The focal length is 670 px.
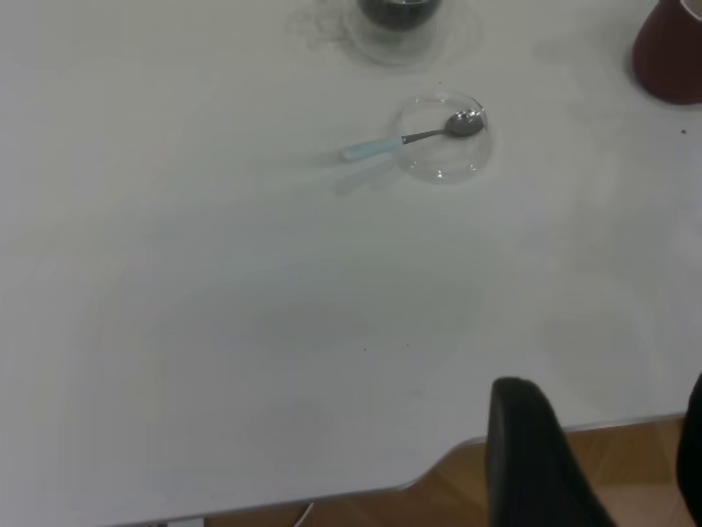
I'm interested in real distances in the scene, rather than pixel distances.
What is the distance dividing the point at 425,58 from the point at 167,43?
0.23m

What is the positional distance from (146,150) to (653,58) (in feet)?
1.41

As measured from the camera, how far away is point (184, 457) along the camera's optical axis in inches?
17.49

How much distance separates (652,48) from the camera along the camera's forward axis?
574mm

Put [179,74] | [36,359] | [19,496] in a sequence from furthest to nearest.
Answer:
1. [179,74]
2. [36,359]
3. [19,496]

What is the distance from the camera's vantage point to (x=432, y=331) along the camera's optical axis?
49.3 cm

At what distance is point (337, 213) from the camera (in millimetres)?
532

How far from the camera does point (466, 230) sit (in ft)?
1.75

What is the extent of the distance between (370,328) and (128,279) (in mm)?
181

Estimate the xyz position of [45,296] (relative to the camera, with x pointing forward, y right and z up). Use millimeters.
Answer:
(487, -225, -18)

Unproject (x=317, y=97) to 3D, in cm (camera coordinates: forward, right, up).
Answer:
(58.3, -3.6, 15.1)

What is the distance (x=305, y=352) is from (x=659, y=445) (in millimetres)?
1137

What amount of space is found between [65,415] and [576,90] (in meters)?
0.49

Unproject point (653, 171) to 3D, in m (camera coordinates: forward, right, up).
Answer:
(0.567, 0.246, 0.083)

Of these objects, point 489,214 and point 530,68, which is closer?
point 489,214

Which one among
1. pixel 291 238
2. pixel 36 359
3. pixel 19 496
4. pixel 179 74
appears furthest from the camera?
pixel 179 74

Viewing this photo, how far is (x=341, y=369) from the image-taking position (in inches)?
18.76

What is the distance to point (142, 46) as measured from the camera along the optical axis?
0.59m

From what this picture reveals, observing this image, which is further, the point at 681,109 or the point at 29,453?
the point at 681,109

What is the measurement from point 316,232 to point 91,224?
0.17m

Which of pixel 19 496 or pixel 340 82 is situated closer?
pixel 19 496

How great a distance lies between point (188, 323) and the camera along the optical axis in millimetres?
484

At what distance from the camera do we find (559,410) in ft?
1.55
